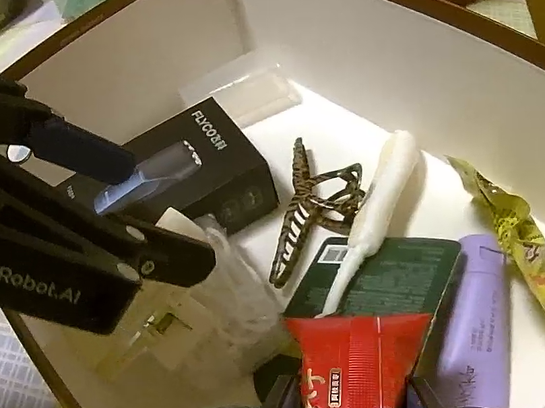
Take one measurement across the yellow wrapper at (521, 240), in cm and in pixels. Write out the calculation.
Actual size ≈ 2.2 cm
Endpoints: (504, 253), (539, 228)
Size in the image = √((539 − 504)² + (253 − 228)²) = 43 px
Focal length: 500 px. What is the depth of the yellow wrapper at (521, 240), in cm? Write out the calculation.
Distance = focal length × actual size / size in the image = 500 × 2.2 / 43 = 25.6 cm
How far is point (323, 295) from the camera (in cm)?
25.6
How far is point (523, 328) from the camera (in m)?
0.260
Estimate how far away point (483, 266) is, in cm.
24.7
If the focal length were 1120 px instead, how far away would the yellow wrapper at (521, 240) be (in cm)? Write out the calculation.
Distance = focal length × actual size / size in the image = 1120 × 2.2 / 43 = 57.3 cm
